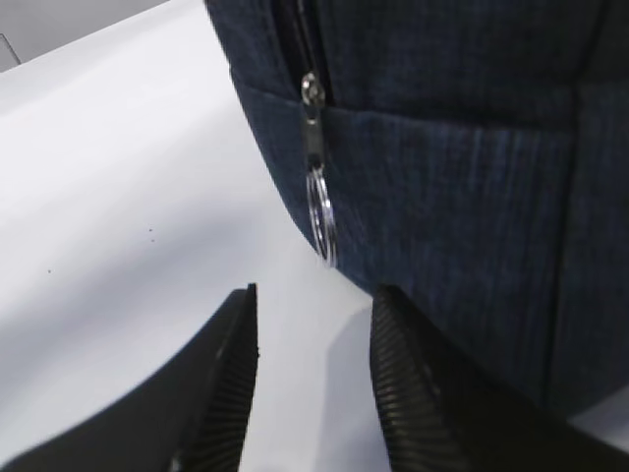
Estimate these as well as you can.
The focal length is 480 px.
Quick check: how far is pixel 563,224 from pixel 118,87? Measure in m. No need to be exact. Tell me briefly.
The Euclidean distance from pixel 563,224 to pixel 118,87 measures 0.45 m.
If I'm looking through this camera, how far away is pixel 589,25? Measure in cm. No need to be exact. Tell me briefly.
From the lens, pixel 589,25 is about 7 cm away.
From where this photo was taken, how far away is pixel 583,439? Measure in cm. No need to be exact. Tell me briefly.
The camera is separated from pixel 583,439 by 6 cm.
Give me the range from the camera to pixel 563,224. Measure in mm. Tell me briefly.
The estimated depth of pixel 563,224 from the camera is 96 mm.
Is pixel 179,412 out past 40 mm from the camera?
yep
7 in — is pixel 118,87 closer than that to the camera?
nope
